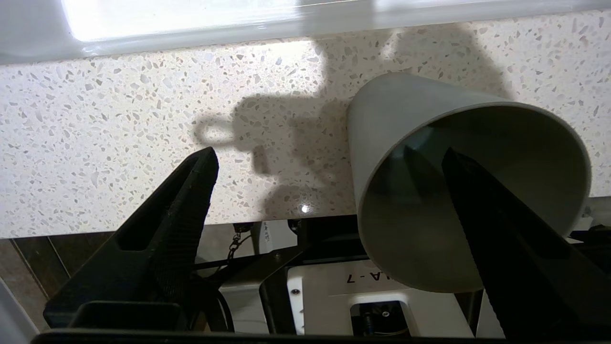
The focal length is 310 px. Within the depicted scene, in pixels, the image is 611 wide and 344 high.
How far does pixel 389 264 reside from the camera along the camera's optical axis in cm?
12.0

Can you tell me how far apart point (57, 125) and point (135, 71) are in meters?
0.070

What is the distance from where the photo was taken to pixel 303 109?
0.676 ft

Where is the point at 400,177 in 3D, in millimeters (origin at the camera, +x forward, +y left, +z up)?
(150, -45, -1)

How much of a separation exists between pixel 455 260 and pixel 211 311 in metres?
0.336

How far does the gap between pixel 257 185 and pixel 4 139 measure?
0.580 ft

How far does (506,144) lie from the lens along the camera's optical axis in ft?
0.403

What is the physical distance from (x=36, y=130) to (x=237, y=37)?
153 mm

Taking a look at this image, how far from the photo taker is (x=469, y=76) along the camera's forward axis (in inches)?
7.67

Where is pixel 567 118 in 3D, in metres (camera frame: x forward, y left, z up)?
(0.203, -0.171, 0.037)

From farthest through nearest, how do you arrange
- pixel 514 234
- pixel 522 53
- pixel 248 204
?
pixel 248 204
pixel 522 53
pixel 514 234

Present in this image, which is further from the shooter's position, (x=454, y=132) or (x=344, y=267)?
(x=344, y=267)

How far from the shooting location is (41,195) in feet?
0.762

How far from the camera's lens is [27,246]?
1.945ft

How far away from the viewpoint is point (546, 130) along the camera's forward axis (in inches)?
4.35

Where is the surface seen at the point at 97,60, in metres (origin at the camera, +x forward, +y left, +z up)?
(0.192, 0.131, 0.071)

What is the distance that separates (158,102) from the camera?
20.4 cm

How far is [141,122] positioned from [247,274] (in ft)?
0.766

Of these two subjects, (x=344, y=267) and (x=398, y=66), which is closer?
(x=398, y=66)

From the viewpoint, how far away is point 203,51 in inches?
7.52

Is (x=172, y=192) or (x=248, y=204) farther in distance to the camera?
(x=248, y=204)

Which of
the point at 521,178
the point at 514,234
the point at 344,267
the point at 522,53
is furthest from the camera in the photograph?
the point at 344,267

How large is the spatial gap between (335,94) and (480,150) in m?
0.102
